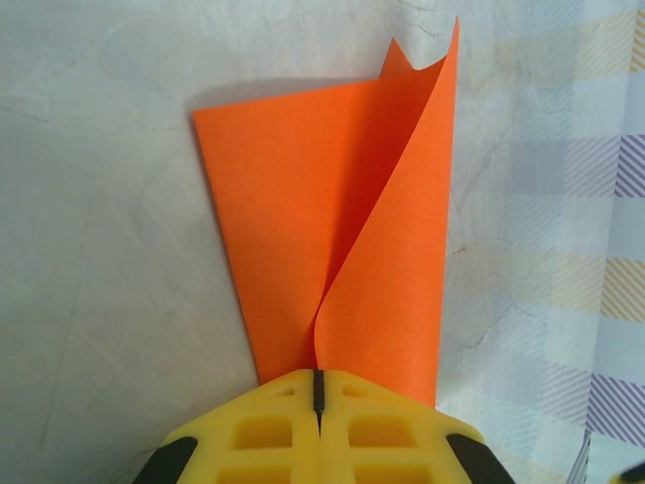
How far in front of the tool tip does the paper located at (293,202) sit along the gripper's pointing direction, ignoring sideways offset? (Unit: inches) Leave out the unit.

0.3

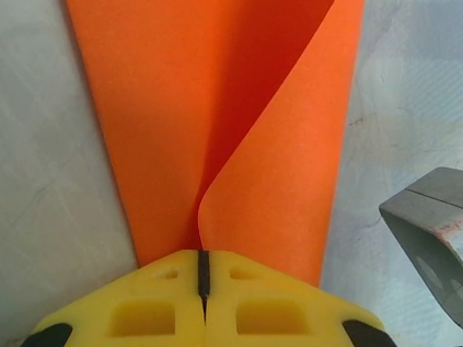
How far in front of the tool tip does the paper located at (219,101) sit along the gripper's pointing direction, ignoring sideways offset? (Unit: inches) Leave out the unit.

0.5

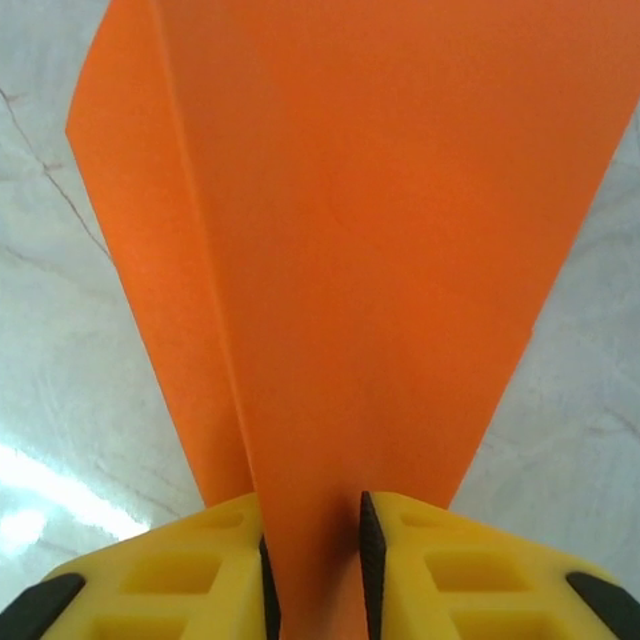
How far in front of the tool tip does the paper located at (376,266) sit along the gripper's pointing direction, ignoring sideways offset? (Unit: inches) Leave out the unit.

0.8

